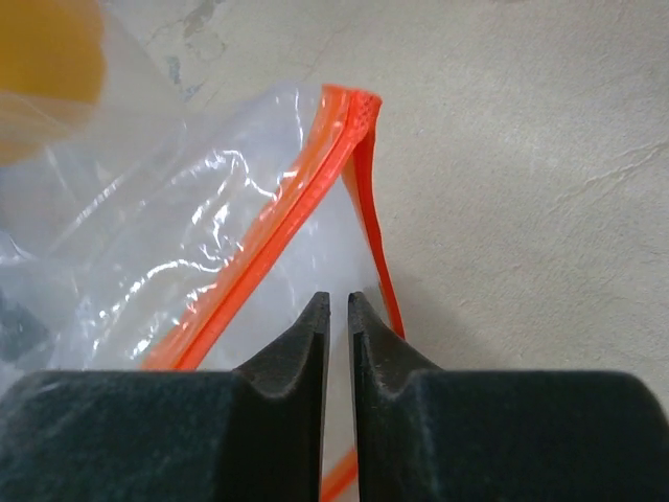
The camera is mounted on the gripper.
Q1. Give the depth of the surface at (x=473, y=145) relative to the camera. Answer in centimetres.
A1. 17.5cm

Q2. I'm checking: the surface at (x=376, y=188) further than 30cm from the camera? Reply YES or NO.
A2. NO

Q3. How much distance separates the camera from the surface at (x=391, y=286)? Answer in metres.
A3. 0.183m

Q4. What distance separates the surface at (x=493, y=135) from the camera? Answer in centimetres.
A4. 17.0cm

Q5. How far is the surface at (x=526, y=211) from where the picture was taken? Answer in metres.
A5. 0.157m

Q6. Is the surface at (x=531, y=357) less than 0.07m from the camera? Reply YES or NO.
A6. NO

